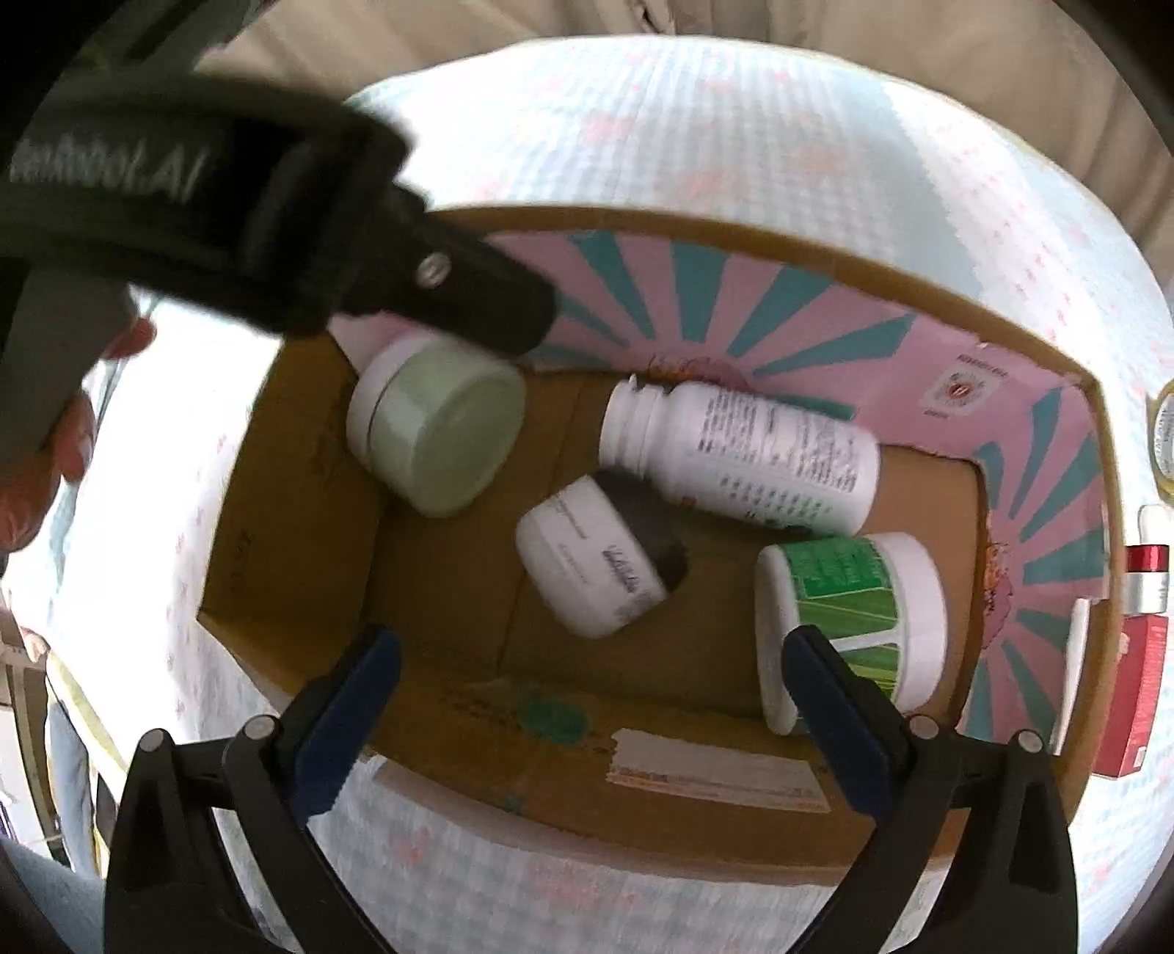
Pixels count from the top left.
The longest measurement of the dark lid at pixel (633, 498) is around 4.5 cm.
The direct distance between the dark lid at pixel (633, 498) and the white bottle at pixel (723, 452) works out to 3.5 cm.
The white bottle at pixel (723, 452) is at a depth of 14.9 cm.
